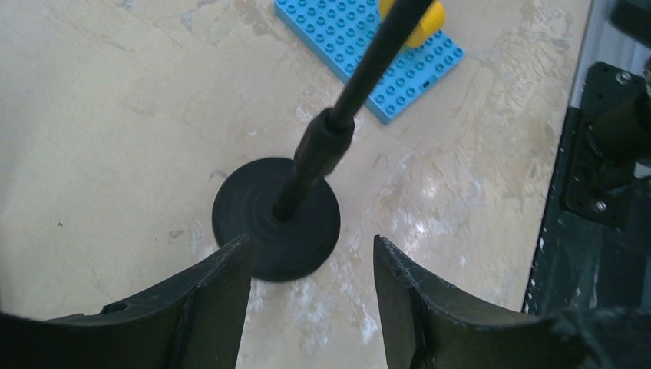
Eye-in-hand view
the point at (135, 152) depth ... 33 cm
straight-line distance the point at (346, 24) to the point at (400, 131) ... 14 cm
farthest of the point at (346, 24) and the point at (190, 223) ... the point at (346, 24)
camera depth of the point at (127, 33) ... 36 cm
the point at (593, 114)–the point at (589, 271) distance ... 18 cm
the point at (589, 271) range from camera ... 34 cm
